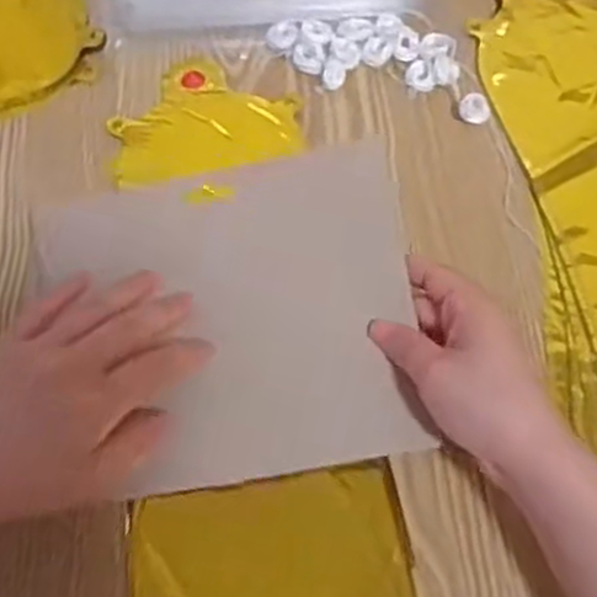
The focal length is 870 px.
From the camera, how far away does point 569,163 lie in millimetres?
536

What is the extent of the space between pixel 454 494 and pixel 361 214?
15.4 centimetres

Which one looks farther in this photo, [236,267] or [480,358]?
[236,267]

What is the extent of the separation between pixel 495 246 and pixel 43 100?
300 mm

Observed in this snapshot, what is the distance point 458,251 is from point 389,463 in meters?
0.139

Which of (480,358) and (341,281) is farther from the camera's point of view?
(341,281)

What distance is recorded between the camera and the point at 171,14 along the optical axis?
0.578 m

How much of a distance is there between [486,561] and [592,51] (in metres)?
0.346

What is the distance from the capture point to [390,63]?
56.8 centimetres

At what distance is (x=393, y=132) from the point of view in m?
0.550

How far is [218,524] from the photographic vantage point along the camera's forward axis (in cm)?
43.4

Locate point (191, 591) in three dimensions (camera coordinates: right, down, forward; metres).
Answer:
(-0.052, 0.141, 0.420)

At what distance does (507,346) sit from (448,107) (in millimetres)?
212

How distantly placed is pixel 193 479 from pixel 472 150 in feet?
0.862

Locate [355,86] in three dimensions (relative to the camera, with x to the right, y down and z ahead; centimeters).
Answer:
(3.7, -13.8, 56.3)

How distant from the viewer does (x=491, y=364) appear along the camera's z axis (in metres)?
0.402

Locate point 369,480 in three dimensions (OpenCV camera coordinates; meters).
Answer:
(0.037, 0.093, 0.443)

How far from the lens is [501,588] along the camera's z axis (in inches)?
16.86

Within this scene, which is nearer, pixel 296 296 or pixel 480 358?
pixel 480 358

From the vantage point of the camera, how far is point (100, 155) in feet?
1.757

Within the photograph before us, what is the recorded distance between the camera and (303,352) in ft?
1.526
